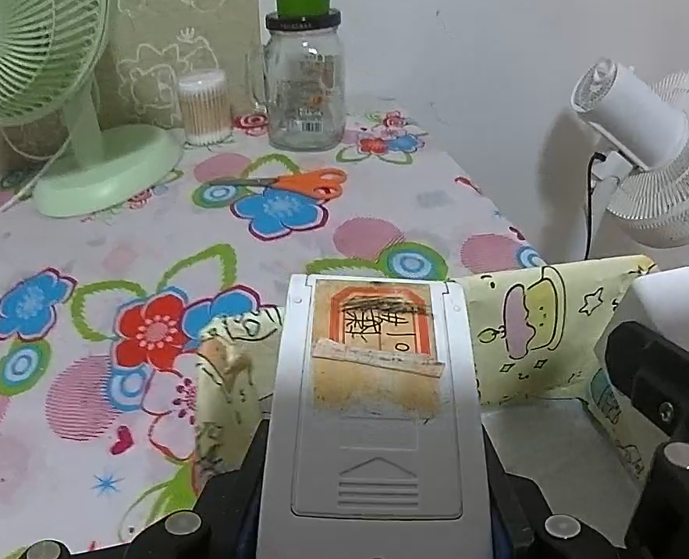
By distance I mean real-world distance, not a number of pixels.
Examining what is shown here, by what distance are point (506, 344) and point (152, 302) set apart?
0.778 ft

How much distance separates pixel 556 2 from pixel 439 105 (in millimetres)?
244

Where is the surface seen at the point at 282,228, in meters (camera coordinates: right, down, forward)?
(-0.049, -0.040, 0.378)

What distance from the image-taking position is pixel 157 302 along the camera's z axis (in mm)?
317

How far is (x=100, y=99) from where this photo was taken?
1.668ft

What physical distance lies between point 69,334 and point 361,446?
284 mm

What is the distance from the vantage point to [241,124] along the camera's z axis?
21.44 inches

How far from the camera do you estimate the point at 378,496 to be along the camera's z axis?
8.1 cm

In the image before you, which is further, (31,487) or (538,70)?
(538,70)

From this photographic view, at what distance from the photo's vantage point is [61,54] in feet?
0.97

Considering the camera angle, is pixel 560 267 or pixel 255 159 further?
pixel 255 159

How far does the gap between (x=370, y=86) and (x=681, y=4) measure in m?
0.59

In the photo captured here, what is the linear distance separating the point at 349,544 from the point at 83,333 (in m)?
0.28

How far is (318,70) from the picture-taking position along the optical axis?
1.413ft

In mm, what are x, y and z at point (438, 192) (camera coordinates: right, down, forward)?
(83, -78, 417)

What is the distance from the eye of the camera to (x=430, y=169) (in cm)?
44.9

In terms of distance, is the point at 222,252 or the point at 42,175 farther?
the point at 42,175

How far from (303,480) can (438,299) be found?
0.176ft

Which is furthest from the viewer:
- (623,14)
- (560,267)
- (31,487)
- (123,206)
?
(623,14)

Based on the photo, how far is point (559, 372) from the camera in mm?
220

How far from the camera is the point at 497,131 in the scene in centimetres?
68.9

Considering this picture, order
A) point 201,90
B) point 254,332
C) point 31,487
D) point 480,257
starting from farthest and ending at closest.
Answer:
point 201,90, point 480,257, point 31,487, point 254,332

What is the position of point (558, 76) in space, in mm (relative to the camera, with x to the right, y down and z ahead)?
(326, -321, 645)
